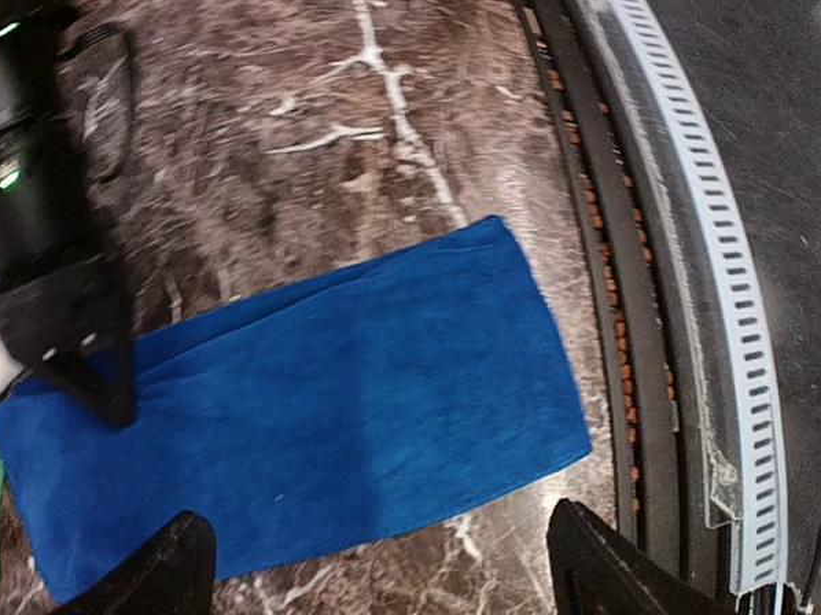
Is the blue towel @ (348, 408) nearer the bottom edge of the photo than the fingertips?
No.

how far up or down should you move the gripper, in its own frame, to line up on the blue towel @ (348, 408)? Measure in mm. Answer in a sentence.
Move 56 millimeters down.

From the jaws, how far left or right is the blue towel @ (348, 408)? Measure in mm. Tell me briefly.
Should be 14 millimeters left.

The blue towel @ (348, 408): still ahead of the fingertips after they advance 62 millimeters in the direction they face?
Yes.

